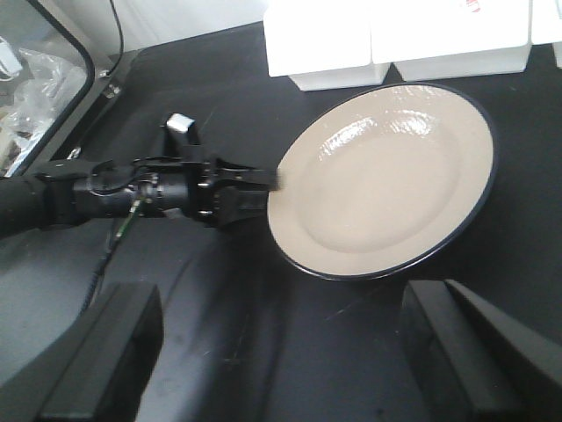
[request] Camera-to-surface at 86,120 range? (Unit: cm) Use a full sentence.
[reply] The camera is separated from the surface at 86,120 by 94.4 cm.
[request] Camera-to-surface at 284,387 range? (Unit: cm) Use a full sentence.
[reply] The camera is separated from the surface at 284,387 by 37.9 cm.
[request] Camera-to-surface at 107,62 range? (Unit: cm) Use a full sentence.
[reply] The camera is separated from the surface at 107,62 by 96.1 cm.
[request] Camera-to-surface at 24,265 range? (Unit: cm) Use a full sentence.
[reply] The camera is separated from the surface at 24,265 by 73.7 cm.
[request] Camera-to-surface at 270,98 range? (Unit: cm) Use a full sentence.
[reply] The camera is separated from the surface at 270,98 by 66.8 cm.
